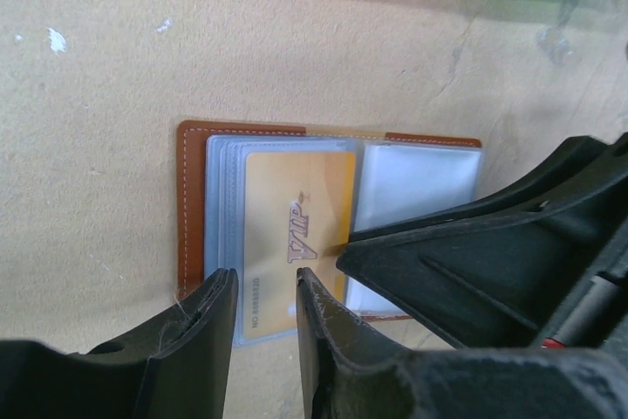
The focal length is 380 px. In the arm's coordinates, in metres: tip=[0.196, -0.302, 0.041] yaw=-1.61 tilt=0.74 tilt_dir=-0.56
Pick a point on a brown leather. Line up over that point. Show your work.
Brown leather: pixel (195, 131)
Spot straight below the gripper: (246, 259)
Gap right in the image ≈ -0.019 m
Gap up in the image ≈ 0.055 m
Image right, in the arm's axes = (cos(yaw), sin(yaw)) = (cos(-1.61), sin(-1.61)) = (-0.039, -0.999)
Image up, in the arm's axes = (-sin(yaw), cos(yaw)) = (0.999, -0.039)
Move = gap right × image right + gap up × image up = -0.019 × (-0.039, -0.999) + 0.055 × (0.999, -0.039) = (0.056, 0.017) m
New position = tip + move = (0.196, -0.302) + (0.056, 0.017) = (0.252, -0.285) m
Length of the move = √(0.056² + 0.017²) = 0.059 m
Lined up to begin with (within 0.02 m)? 0.059 ≥ 0.02, so no
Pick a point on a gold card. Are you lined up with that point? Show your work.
Gold card: pixel (298, 182)
Spot straight below the gripper: (246, 259)
Gap right in the image ≈ 0.025 m
Gap up in the image ≈ 0.033 m
Image right, in the arm's axes = (cos(yaw), sin(yaw)) = (cos(-1.61), sin(-1.61)) = (-0.039, -0.999)
Image up, in the arm's axes = (-sin(yaw), cos(yaw)) = (0.999, -0.039)
Move = gap right × image right + gap up × image up = 0.025 × (-0.039, -0.999) + 0.033 × (0.999, -0.039) = (0.032, -0.026) m
New position = tip + move = (0.196, -0.302) + (0.032, -0.026) = (0.228, -0.328) m
Length of the move = √(0.032² + (-0.026)²) = 0.041 m
Lined up (within 0.02 m)? 0.041 ≥ 0.02, so no
